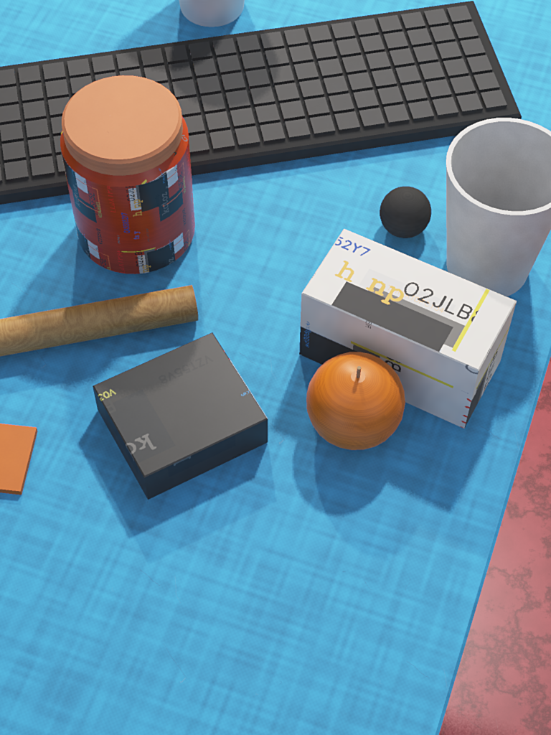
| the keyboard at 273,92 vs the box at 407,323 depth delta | 7.3 in |
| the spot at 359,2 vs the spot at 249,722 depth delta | 12.8 in |
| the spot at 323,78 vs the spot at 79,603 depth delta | 8.6 in |
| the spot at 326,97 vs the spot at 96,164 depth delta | 6.6 in |
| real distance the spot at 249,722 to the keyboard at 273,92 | 19.0 in |
